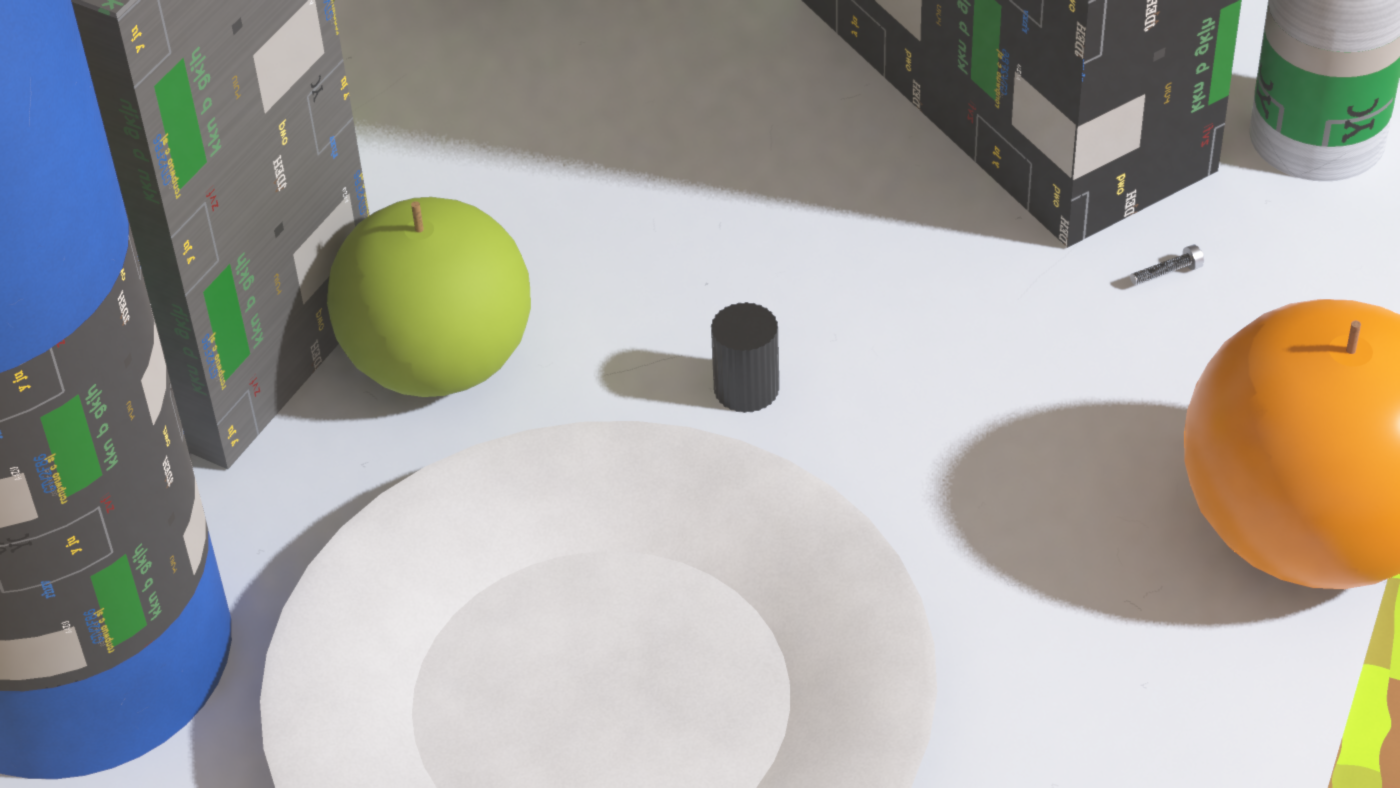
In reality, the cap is 1.9 centimetres wide.
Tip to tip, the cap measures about 3.2 centimetres.
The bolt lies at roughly 85.9 centimetres from the camera.
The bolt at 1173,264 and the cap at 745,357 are 14.3 centimetres apart.
